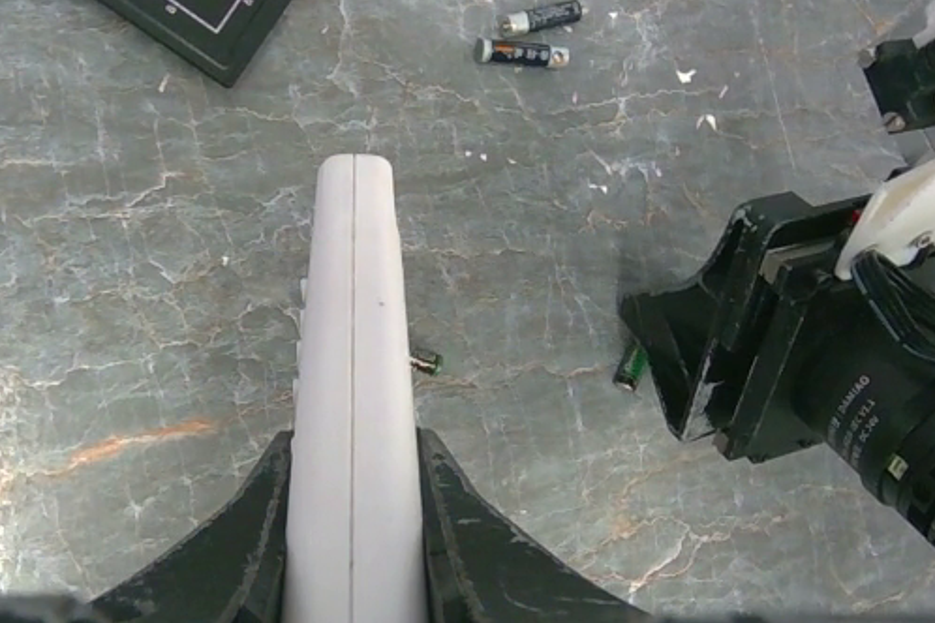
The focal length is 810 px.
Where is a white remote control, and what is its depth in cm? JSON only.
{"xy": [353, 289], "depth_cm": 13.3}
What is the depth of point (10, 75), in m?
0.297
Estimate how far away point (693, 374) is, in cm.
31.3
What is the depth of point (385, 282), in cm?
13.8
